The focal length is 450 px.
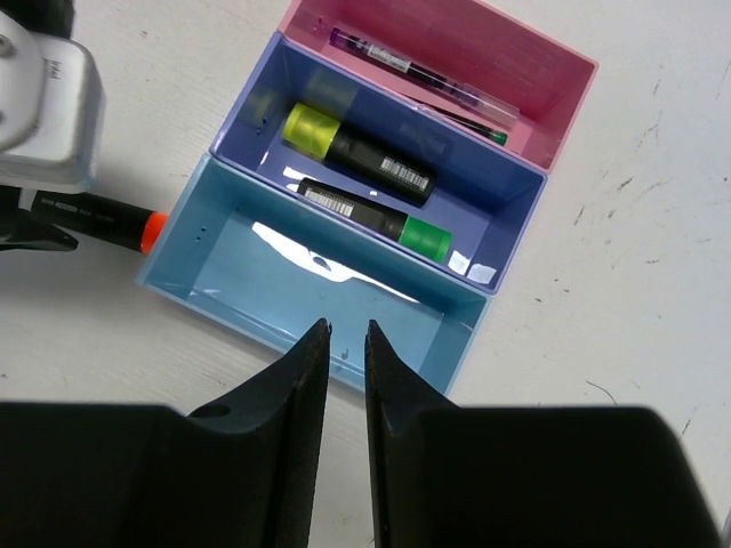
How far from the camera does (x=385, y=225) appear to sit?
287mm

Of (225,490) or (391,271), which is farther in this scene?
(391,271)

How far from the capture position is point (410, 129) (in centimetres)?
26.1

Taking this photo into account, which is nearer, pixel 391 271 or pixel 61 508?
pixel 61 508

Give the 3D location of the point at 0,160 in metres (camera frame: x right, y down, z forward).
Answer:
(-0.104, -0.034, 0.126)

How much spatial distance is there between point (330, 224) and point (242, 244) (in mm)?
82

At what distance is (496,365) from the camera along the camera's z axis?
1.006 ft

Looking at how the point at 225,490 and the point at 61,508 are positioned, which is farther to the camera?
the point at 225,490

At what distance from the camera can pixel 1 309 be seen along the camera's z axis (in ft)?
0.920

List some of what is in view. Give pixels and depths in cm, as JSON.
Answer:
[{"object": "dark blue bin", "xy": [491, 217], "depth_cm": 30.7}, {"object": "pink bin", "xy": [548, 91], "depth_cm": 28.6}, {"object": "yellow-ended highlighter", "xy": [343, 143], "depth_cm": 28.9}]

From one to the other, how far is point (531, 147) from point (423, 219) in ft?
0.291

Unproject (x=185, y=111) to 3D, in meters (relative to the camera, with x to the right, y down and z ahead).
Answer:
(-0.122, -0.114, 0.300)

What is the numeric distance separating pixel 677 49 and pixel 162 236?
389 mm

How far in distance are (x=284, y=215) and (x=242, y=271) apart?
2.01 inches

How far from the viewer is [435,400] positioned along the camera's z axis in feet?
0.276

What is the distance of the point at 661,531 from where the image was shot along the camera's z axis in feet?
0.094

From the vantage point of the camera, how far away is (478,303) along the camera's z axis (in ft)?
0.804

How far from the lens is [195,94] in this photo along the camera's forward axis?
301mm
